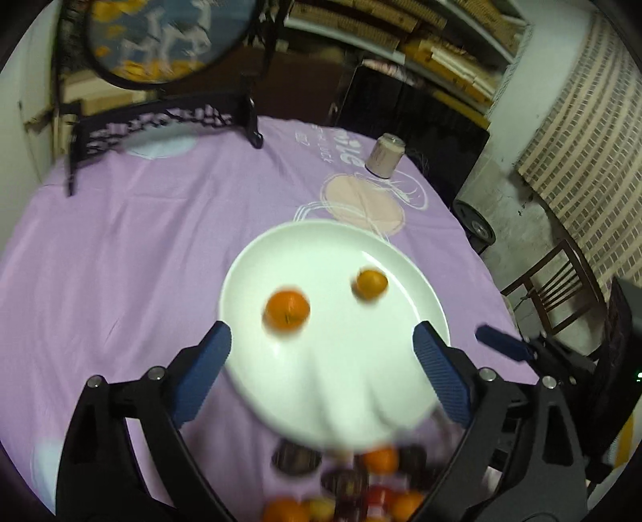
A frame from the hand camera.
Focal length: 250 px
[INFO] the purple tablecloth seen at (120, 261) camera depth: 210 millimeters
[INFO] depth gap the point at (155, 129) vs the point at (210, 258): 81 millimeters
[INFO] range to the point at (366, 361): 240 millimeters
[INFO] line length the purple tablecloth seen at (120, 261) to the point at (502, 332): 385 millimeters
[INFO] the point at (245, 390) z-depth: 160 millimeters
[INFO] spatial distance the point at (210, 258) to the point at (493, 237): 1570 millimeters
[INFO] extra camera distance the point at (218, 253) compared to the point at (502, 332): 109 millimeters
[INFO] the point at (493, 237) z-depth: 1265 millimeters
